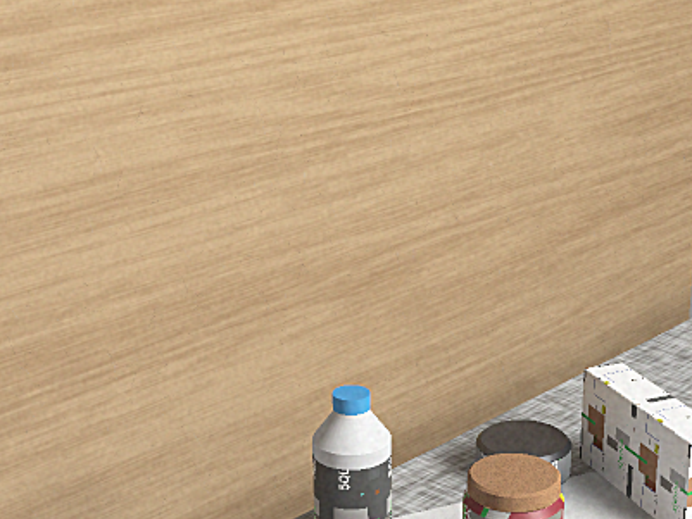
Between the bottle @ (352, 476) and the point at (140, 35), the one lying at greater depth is the point at (140, 35).
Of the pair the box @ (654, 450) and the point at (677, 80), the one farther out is the point at (677, 80).
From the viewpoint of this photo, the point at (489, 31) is 5.7 ft away.
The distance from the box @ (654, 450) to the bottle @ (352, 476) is 0.8 ft.
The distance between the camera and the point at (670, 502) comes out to 3.9 ft.
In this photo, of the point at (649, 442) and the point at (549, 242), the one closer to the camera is the point at (649, 442).
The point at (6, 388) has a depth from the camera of 4.4 ft.
